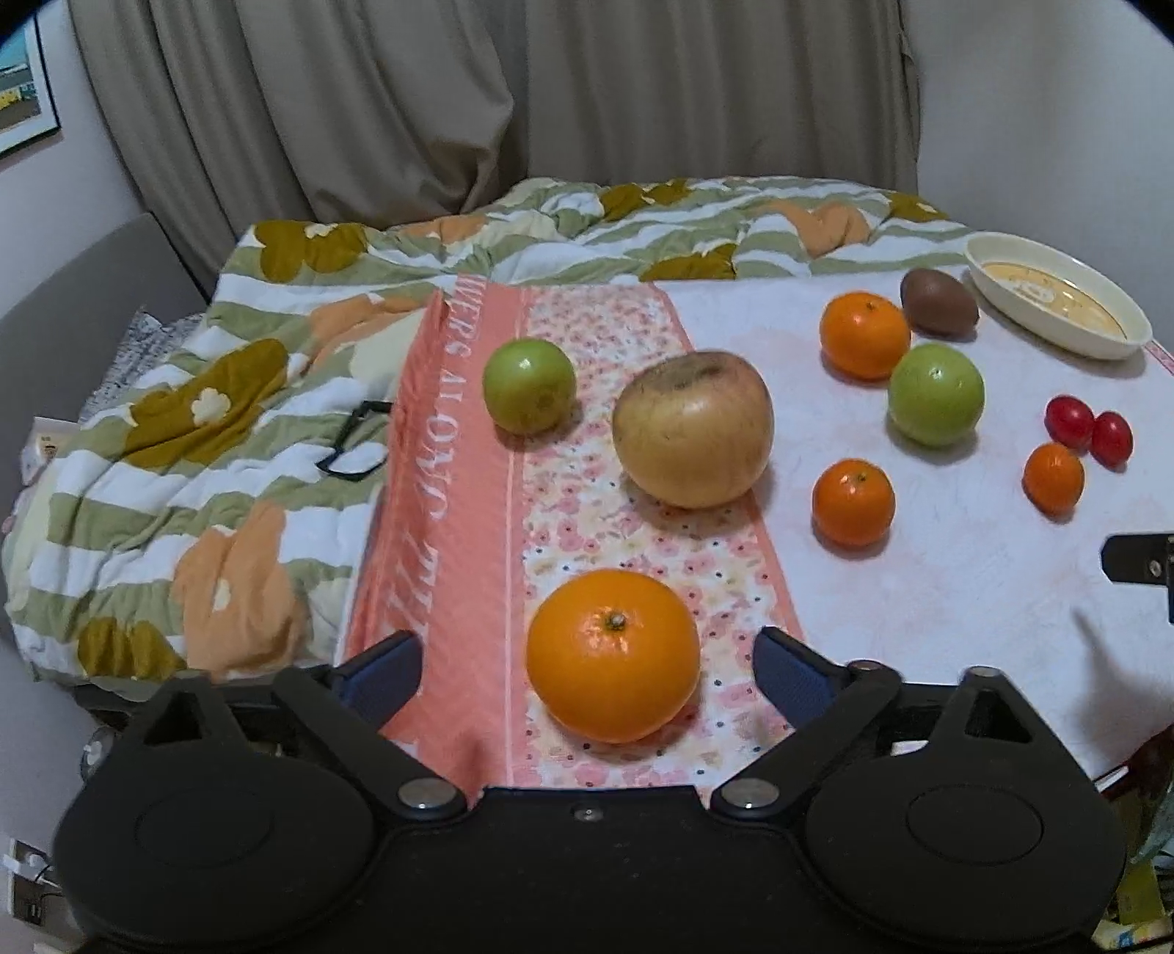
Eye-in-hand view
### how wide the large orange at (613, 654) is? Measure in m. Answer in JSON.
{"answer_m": 0.055}

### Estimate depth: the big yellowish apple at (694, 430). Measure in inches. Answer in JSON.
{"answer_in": 8.3}

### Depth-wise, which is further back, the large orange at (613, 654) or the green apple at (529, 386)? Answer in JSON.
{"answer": "green apple"}

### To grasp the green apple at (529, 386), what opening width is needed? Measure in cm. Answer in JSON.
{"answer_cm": 5.0}

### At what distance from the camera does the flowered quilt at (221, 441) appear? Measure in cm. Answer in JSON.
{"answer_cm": 71.5}

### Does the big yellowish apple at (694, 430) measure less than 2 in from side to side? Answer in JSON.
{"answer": false}

